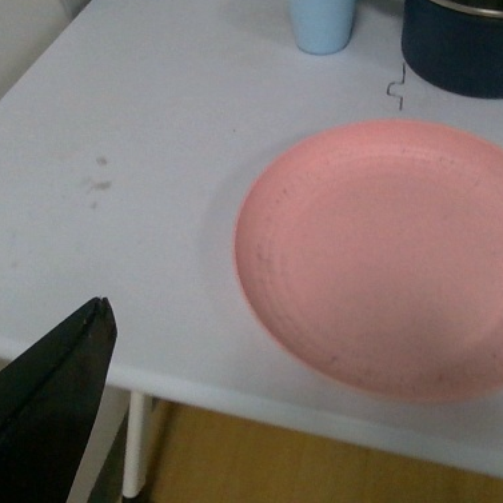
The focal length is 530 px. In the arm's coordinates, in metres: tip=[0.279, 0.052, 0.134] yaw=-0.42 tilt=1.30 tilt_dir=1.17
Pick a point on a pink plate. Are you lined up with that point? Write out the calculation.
Pink plate: at (406, 258)
Spot straight below the gripper: below the image
Gap right in the image ≈ 0.074 m
Gap up in the image ≈ 0.176 m
Image right, in the arm's axes = (cos(yaw), sin(yaw)) = (cos(-0.42), sin(-0.42)) = (0.913, -0.408)
Image up, in the arm's axes = (-sin(yaw), cos(yaw)) = (0.408, 0.913)
Move = gap right * image right + gap up * image up = 0.074 * (0.913, -0.408) + 0.176 * (0.408, 0.913) = (0.139, 0.130) m
Goal = tip + move = (0.279, 0.052) + (0.139, 0.130) = (0.418, 0.182) m
Distance to move = sqrt(0.139^2 + 0.130^2) = 0.190 m
Lined up (within 0.02 m)? 0.190 >= 0.02, so no
